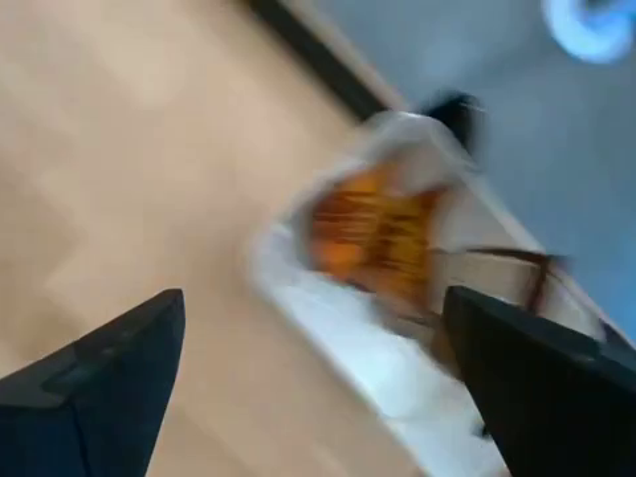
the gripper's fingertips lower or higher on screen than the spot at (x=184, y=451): Higher.
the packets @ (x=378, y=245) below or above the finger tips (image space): Above.
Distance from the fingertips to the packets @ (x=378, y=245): 4.9 inches.
